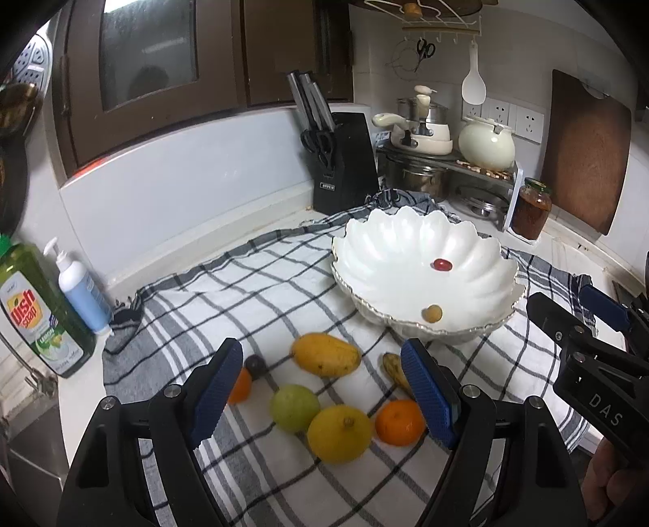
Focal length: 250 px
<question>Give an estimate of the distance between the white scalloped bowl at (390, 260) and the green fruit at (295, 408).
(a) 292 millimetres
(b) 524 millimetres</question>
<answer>a</answer>
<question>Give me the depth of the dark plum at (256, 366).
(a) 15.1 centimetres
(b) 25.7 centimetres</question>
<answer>b</answer>
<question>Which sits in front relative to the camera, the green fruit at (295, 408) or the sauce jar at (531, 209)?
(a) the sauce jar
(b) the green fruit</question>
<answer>b</answer>
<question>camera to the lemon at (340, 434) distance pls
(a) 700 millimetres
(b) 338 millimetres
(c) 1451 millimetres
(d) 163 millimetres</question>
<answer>d</answer>
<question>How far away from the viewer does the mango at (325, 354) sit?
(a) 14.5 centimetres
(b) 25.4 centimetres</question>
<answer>b</answer>
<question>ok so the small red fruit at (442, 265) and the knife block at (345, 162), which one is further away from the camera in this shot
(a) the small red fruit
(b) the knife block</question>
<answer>b</answer>
